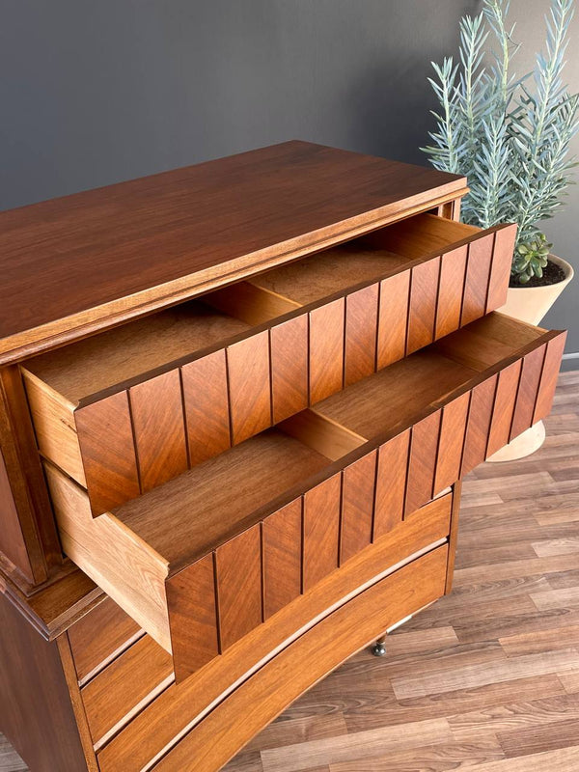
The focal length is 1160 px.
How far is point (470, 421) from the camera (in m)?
1.725
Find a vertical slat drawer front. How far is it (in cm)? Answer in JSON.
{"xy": [239, 586], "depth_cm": 145.5}
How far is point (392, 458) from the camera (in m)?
1.596
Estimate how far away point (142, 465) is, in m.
1.448
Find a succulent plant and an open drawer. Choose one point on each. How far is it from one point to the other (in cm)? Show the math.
Succulent plant: at (531, 258), depth: about 272.2 cm
Open drawer: at (309, 487), depth: about 148.4 cm
Offset in the image plane: about 69.4 cm
Depth offset = 272.2 - 148.4 = 123.8 cm
Total distance = sqrt(offset in the image plane^2 + depth offset^2) = sqrt(69.4^2 + 123.8^2) = 141.9 cm
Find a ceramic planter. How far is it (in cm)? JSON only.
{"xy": [532, 315], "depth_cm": 283.0}
